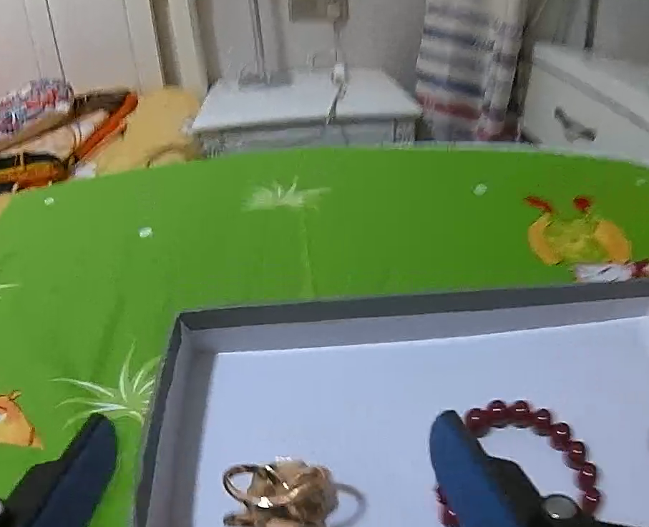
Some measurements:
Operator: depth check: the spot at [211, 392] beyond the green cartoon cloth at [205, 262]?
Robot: no
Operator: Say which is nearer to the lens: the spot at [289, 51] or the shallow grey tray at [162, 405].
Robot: the shallow grey tray at [162, 405]
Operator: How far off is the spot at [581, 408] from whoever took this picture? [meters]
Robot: 0.187 m
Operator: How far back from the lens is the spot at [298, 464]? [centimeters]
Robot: 14.8 cm
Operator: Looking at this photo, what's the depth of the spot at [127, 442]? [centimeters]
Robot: 18.0 cm
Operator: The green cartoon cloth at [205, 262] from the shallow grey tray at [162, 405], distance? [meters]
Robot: 0.133 m
